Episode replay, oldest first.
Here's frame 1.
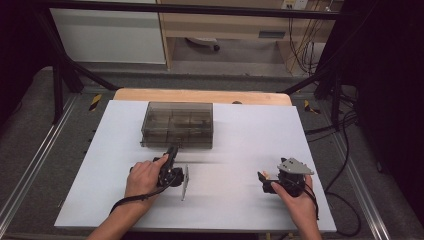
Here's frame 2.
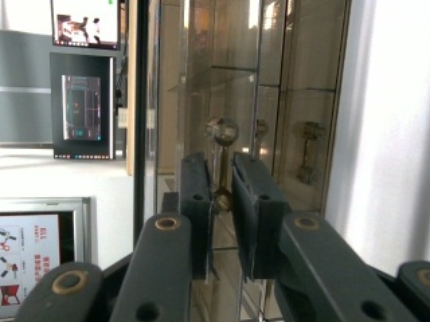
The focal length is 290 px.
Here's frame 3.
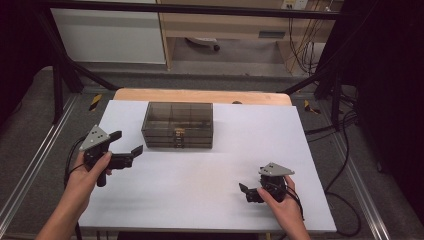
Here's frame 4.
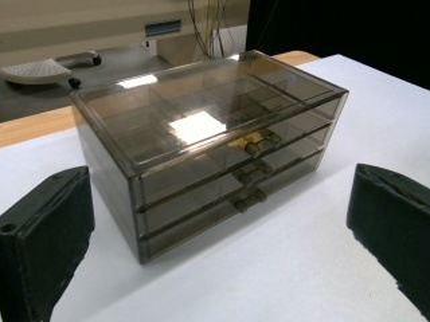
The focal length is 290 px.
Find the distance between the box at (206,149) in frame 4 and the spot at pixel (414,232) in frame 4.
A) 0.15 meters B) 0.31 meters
A
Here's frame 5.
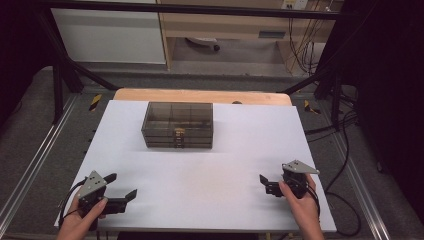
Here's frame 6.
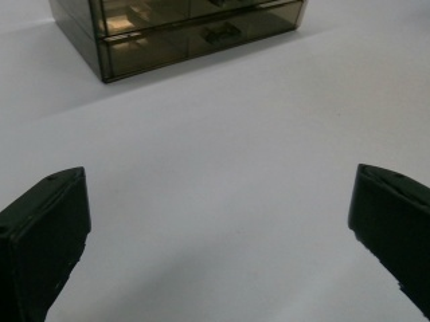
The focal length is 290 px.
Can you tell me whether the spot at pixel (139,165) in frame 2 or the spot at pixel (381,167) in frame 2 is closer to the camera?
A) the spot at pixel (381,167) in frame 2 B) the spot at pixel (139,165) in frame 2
A
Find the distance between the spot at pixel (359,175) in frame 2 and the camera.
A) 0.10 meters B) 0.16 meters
B
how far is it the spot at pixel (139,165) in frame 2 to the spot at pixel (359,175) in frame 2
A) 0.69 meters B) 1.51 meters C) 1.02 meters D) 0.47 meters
C
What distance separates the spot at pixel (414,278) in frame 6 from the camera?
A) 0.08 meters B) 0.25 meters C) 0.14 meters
A
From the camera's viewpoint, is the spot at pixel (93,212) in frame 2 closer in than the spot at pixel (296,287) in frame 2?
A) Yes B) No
B
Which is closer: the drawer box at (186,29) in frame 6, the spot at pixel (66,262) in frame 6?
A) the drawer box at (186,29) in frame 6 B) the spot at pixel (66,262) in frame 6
B
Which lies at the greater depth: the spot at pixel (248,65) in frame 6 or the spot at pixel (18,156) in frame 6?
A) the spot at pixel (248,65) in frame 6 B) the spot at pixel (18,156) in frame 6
A
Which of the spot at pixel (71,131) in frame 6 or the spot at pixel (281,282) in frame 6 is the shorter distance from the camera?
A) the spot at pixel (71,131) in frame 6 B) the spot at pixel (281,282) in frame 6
B
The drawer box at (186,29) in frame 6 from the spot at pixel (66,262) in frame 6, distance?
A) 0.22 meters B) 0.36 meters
A
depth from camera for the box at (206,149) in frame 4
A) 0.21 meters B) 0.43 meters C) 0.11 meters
A
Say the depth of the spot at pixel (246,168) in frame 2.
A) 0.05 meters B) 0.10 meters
B
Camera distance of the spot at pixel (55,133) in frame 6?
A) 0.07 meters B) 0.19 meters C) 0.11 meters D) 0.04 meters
B
